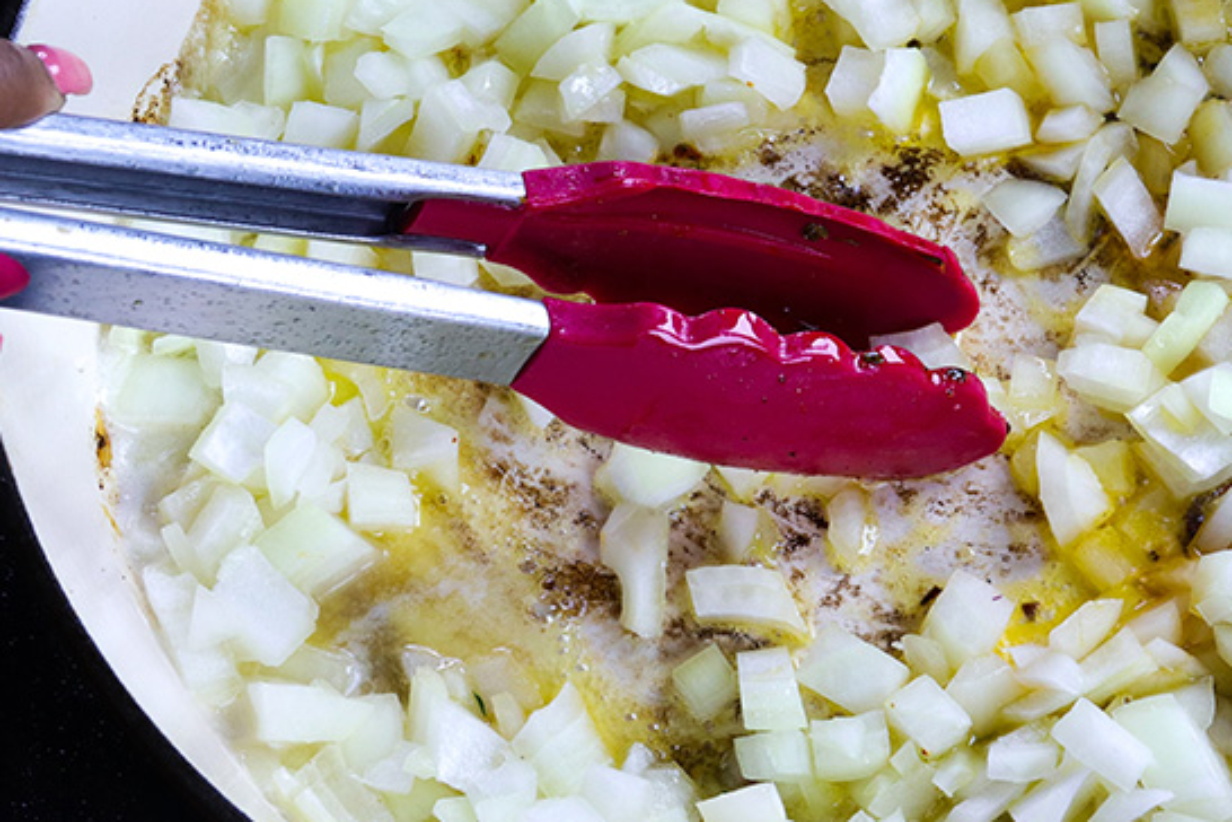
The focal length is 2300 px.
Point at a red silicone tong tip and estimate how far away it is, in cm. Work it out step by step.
Position in the image: (714, 249)
Endpoints: (425, 204), (975, 290)
Size in pixels = sqrt((975 - 425)^2 + (290 - 204)^2) = 557 px
Real size: about 8.1 cm
Depth = focal length * real size / size in pixels = 2300 * 8.1 / 557 = 33.4 cm
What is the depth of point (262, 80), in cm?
37.6
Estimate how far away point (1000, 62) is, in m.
0.39
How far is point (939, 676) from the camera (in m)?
0.36
